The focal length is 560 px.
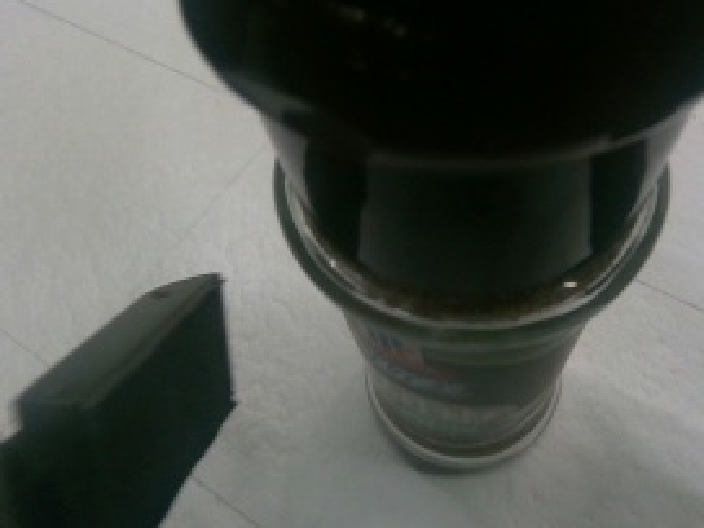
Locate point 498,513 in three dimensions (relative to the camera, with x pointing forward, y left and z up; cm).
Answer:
(11.3, -3.0, -5.2)

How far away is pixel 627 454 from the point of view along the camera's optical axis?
0.11 metres

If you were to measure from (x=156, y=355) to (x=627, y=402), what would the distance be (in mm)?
99

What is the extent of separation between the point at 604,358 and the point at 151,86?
0.16m

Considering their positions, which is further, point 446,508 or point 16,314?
point 16,314

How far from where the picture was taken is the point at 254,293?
0.15 meters

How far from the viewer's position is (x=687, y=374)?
0.389ft

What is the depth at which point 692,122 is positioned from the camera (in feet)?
0.49

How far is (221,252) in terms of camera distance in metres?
0.16

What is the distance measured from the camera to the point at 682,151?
14.7 cm

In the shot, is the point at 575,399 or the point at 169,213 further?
the point at 169,213

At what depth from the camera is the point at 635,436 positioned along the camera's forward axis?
11.5 centimetres

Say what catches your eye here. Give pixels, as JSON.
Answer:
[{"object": "jar", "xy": [472, 252]}]

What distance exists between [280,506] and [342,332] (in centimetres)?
4.1

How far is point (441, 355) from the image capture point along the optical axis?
0.197 feet

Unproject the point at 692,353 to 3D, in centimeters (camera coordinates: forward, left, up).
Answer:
(12.1, -7.9, -2.1)

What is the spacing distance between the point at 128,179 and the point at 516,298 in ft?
0.50

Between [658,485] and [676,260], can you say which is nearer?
[658,485]
